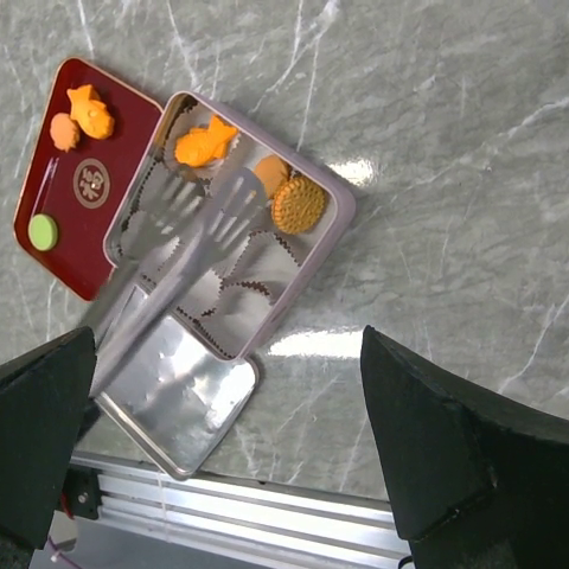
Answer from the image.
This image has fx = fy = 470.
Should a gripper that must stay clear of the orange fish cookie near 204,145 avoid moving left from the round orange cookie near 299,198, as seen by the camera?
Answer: yes
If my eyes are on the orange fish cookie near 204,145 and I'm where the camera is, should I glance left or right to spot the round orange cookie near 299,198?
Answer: right
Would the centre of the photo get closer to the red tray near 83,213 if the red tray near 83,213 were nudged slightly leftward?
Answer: no
